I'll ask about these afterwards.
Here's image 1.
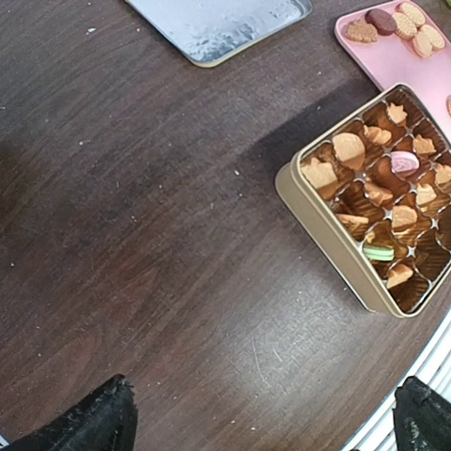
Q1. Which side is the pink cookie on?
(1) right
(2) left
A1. (1)

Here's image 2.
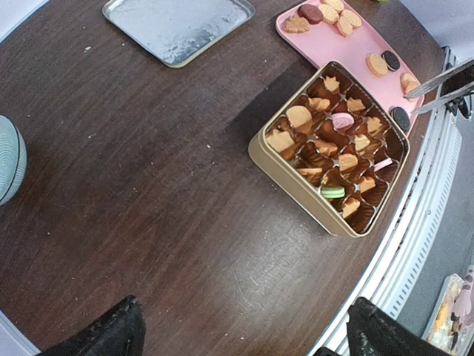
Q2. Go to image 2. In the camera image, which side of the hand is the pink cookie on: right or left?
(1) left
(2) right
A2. (2)

